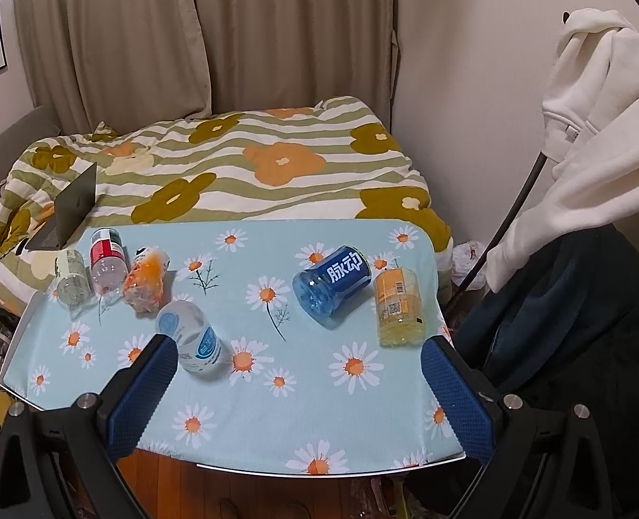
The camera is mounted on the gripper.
please estimate depth for the spot at <191, 105>
I need it in centimeters. Round it. Spell it out.
One hundred twenty-nine centimetres
please estimate depth for the white cup-like bottle at <194, 340>
I need it in centimeters. Round it. Spell it out.
Twenty-eight centimetres
please estimate depth for the spot at <367, 104>
I need it in centimeters. Round it. Spell it out.
One hundred forty-four centimetres
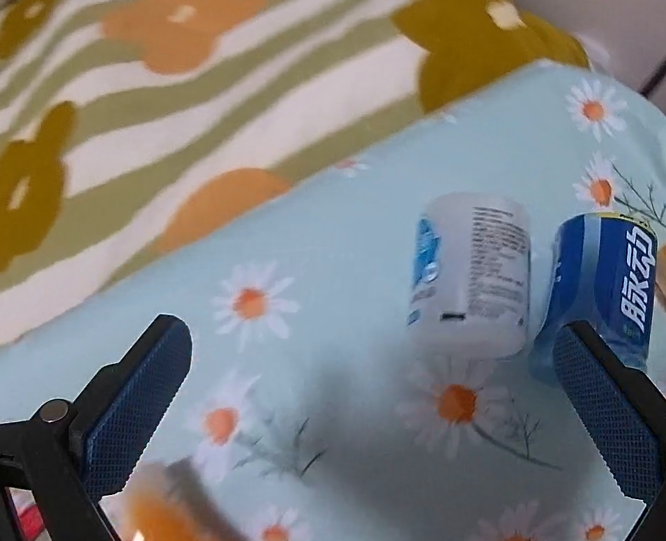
please estimate depth for the daisy-print table at <378, 474>
I need it in centimeters. Round it. Spell it out.
Twenty-two centimetres
please estimate depth for the blurred orange cup at <183, 538>
I need it in centimeters. Round it. Spell it out.
Seventeen centimetres
please estimate depth for the spot at <634, 346>
I need it in centimeters. Round it. Spell it out.
Seventeen centimetres
